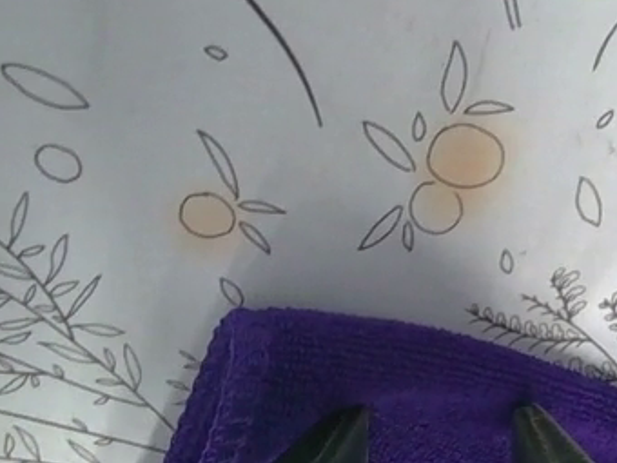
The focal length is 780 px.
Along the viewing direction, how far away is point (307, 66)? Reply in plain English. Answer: Roughly 12.0 centimetres from the viewpoint.
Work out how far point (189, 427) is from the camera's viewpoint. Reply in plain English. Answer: The depth is 14.5 centimetres.
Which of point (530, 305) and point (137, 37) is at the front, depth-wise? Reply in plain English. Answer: Point (137, 37) is closer to the camera.
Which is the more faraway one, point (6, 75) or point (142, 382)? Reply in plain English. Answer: Point (142, 382) sits farther back.
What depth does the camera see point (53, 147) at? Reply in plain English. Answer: Point (53, 147) sits about 12.5 centimetres away.
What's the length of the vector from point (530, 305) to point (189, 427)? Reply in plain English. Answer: They're about 6.6 centimetres apart.
